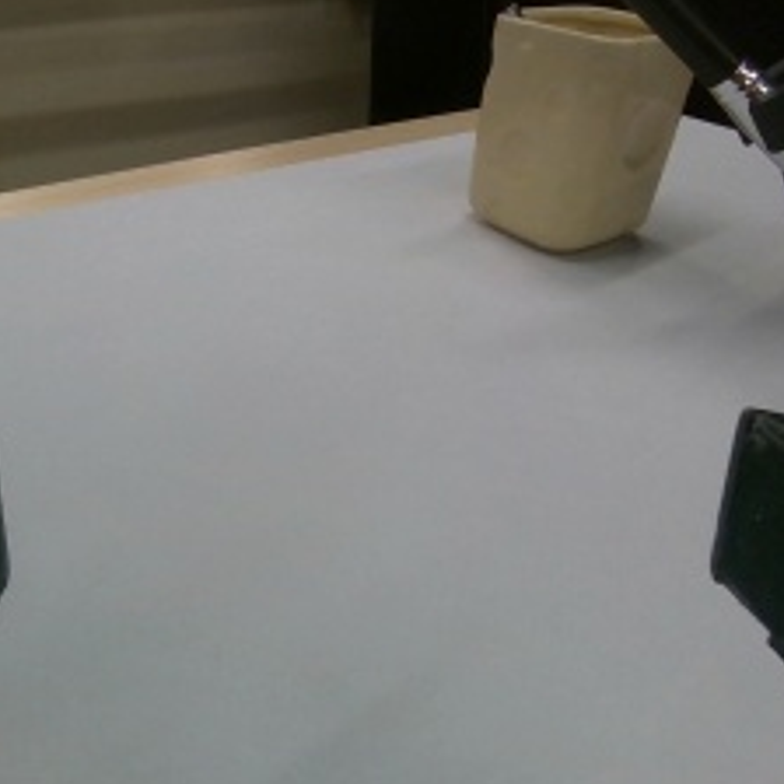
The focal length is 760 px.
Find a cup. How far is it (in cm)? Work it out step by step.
Location: (589, 82)
Edge pixels: (480, 111), (669, 146)
Apparent size = √((669 − 480)² + (146 − 111)²) = 192 px
Physical size ≈ 9.7 cm
Distance from the camera = focal length × physical size / apparent size = 760 × 9.7 / 192 = 38.4 cm
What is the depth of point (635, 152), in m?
0.38
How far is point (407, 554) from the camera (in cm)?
22.8
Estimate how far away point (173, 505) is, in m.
0.24
